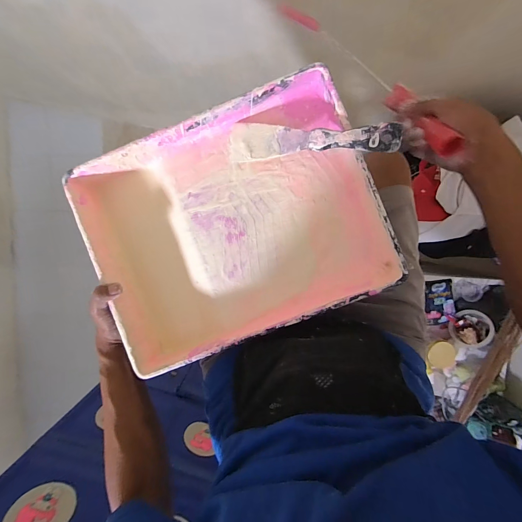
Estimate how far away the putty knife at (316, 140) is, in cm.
35.5
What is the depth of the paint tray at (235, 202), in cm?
38.5
